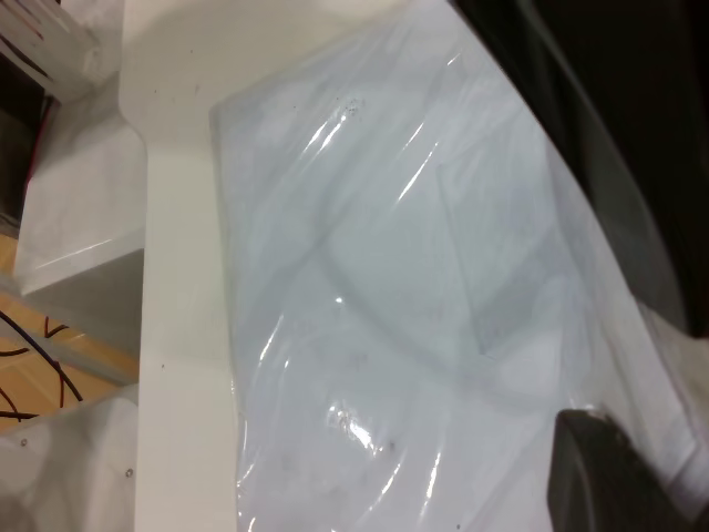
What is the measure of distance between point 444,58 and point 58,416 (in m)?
0.595

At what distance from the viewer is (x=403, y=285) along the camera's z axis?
269mm

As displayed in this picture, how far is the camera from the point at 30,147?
1.088 metres

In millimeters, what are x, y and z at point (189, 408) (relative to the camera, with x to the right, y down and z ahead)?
(-69, 60, 294)

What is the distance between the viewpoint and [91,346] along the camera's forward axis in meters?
1.120

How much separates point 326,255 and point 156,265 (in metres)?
0.102

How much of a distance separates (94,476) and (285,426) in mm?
473

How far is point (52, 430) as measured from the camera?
714 mm

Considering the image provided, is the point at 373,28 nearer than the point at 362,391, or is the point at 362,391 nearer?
the point at 362,391

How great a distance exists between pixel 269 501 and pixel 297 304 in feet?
0.265

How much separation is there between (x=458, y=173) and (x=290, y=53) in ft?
0.453

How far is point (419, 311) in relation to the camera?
0.260m

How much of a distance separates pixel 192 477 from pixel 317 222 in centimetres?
12.1

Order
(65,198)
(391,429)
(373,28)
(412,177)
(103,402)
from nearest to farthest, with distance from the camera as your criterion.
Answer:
(391,429), (412,177), (373,28), (103,402), (65,198)

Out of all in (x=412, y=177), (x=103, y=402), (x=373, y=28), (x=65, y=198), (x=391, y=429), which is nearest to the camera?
(x=391, y=429)

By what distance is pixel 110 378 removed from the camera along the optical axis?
1.089 m

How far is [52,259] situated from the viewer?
946 mm

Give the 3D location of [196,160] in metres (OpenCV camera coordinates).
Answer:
(-0.082, -0.060, 0.364)

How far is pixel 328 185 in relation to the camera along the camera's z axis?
1.018ft

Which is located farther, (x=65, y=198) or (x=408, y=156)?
(x=65, y=198)

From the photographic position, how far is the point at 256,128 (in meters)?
0.351

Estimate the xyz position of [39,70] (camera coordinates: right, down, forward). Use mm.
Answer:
(-477, -311, 1050)
